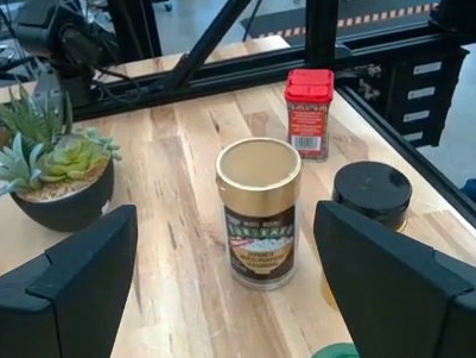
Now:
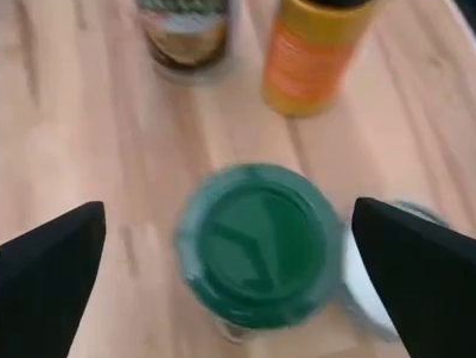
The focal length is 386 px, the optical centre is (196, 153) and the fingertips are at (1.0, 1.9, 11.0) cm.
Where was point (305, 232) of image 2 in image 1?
out of view
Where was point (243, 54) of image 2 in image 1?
[303, 264]
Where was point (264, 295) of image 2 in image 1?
out of view
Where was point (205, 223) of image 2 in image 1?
out of view
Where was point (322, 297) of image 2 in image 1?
out of view
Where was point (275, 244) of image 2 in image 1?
out of view
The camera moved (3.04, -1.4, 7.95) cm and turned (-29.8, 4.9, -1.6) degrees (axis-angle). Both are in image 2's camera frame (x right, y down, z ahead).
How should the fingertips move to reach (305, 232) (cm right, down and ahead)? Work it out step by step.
Match in image 1: out of view, so can't triangulate
Depth by eye ≈ 10.3 cm
Right of the camera = (x - centre x) * depth / focal length = (305 - 196) * 10.3 / 386 = 2.9 cm
Down from the camera = (y - centre y) * depth / focal length = (232 - 153) * 10.3 / 386 = 2.1 cm
Offset = (right, down, depth) - fingertips = (2.9, 2.1, 10.3) - (1.0, 1.9, 11.0) = (1.9, 0.2, -0.7) cm
Between the fingers? yes
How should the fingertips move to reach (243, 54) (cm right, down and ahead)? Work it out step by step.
Match in image 1: (303, 264)
Lens distortion: small
With the camera's turn undone = (303, 264) rotated by (29.8, -4.9, 1.6) degrees = (266, 61)
Disparity in x = 266 - 243 = 23 px
Pixels from centre = 266 - 196 = 70 px
Depth = (focal length * move right - pixels from centre * move ahead) / disparity = (386 * 3.04 - 70 * 7.95) / 23 = (1173.44 - 556.5) / 23 = 616.94 / 23 = 26.8 cm
Right of the camera = (x - centre x) * depth / focal length = (243 - 196) * 26.8 / 386 = 3.3 cm
Down from the camera = (y - centre y) * depth / focal length = (54 - 153) * 26.8 / 386 = -6.9 cm
Offset = (right, down, depth) - fingertips = (3.3, -6.9, 26.8) - (1.0, 1.9, 11.0) = (2.3, -8.8, 15.8) cm
Between the fingers? no
